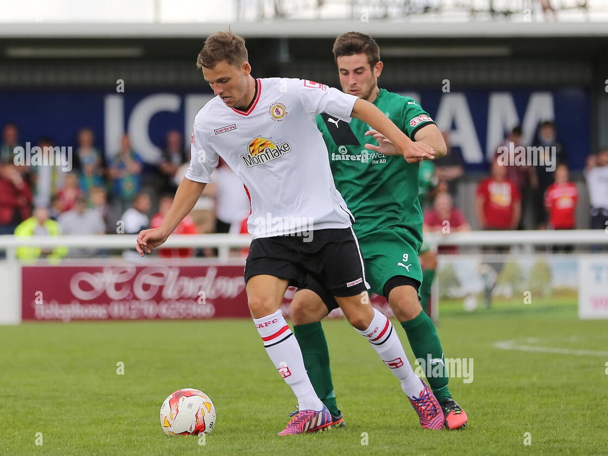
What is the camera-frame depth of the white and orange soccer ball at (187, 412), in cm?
622.7
